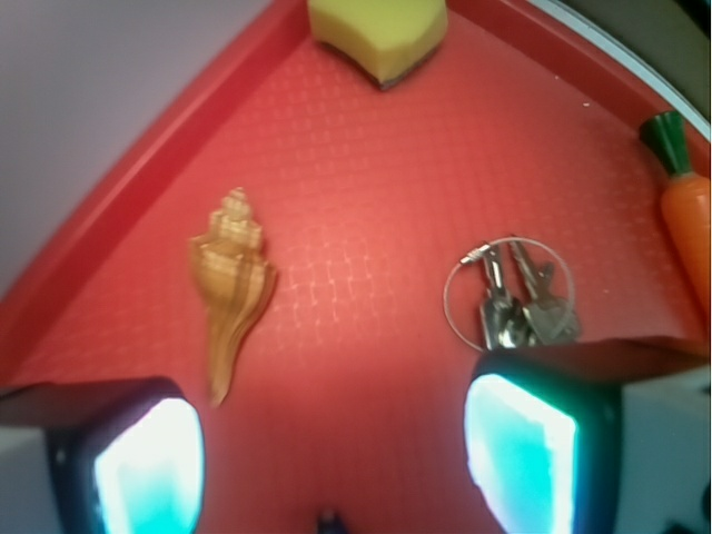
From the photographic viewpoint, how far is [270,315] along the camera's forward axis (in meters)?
0.16

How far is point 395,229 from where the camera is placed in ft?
0.54

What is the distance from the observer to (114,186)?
0.508 feet

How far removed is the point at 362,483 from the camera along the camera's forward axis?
0.480ft

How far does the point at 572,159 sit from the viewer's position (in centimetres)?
17.2

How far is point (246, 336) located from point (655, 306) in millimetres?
188

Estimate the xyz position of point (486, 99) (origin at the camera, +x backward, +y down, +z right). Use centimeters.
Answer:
(-17.7, -8.6, 7.4)

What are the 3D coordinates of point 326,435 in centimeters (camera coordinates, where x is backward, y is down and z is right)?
(-15.0, 6.7, -0.5)

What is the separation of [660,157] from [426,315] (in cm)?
13.8

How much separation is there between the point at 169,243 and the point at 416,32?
0.14 meters

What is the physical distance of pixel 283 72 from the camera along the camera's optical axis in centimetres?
17.9

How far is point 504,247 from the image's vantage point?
16.2cm

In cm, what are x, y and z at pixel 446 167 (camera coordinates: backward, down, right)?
(-17.1, -4.9, 5.1)

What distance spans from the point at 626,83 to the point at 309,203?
0.554 ft

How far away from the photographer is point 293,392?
153mm

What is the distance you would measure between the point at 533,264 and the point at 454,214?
0.133 feet

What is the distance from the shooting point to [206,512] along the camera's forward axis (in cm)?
14.4

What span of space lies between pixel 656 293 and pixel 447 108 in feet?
0.43
